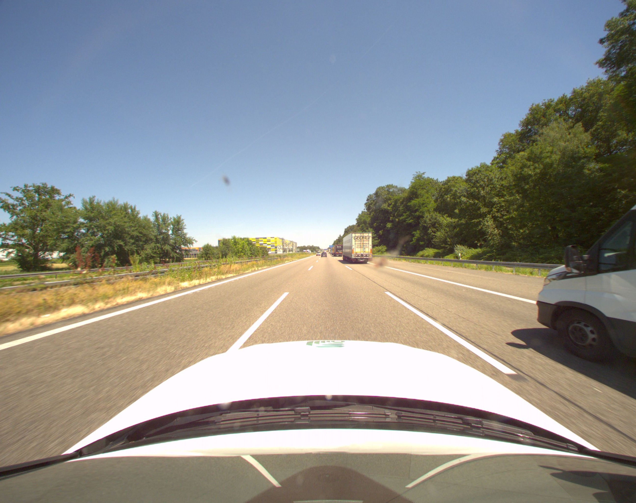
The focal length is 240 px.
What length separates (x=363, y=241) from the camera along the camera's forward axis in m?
29.0

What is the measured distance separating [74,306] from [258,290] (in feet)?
17.3

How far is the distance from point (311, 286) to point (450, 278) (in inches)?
318

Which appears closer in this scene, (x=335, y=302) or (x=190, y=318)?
(x=190, y=318)

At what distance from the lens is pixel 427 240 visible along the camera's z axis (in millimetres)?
60933

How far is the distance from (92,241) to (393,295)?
142 feet

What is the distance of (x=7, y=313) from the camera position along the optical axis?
5352 mm

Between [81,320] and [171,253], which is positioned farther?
[171,253]

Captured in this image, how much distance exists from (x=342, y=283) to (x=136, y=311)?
25.4 feet

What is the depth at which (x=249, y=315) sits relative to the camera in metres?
5.78

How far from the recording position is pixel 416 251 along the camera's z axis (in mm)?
69258

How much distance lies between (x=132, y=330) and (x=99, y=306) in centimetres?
332

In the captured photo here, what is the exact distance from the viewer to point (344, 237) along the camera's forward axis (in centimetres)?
4103

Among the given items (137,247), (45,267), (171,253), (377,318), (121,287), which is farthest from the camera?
(45,267)

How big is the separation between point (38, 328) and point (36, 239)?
77.6m

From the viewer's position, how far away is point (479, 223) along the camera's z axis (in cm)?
4059

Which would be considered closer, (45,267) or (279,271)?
(279,271)

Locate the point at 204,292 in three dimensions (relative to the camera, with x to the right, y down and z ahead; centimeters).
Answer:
(-460, 163, 929)

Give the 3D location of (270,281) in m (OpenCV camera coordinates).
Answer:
(-2.80, 1.63, 12.70)

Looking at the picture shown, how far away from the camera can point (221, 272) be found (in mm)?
15977

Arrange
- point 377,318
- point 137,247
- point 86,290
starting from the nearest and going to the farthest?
point 377,318 < point 86,290 < point 137,247

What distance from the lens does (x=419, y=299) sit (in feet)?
24.4

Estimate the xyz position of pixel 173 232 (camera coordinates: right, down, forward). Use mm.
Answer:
(-31603, -3679, 50395)
